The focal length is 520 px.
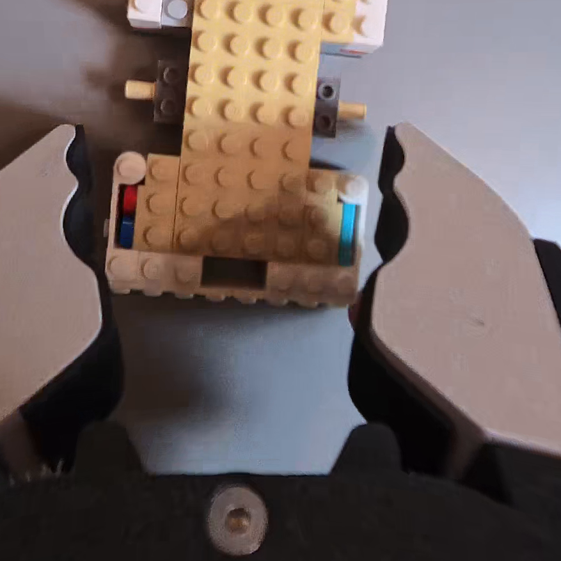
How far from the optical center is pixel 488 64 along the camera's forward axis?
0.147 metres

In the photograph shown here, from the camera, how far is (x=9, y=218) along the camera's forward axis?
8.9cm

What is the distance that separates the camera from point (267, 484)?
0.193 feet

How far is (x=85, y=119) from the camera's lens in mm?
133

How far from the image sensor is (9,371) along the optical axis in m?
0.069

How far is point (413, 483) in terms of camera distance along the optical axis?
0.060m

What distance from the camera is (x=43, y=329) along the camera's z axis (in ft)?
0.242

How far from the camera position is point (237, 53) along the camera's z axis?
0.376 ft
